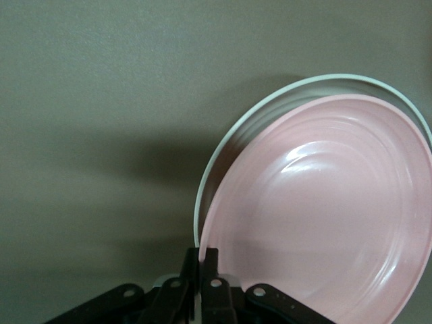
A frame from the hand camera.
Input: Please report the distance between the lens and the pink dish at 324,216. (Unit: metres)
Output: 0.180 metres
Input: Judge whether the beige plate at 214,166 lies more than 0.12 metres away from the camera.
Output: yes
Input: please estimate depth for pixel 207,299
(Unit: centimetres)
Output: 10.3 centimetres
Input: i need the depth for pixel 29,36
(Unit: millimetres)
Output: 149 millimetres
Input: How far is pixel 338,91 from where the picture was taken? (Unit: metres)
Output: 0.179 metres
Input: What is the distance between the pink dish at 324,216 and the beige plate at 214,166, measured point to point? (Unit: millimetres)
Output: 84 millimetres
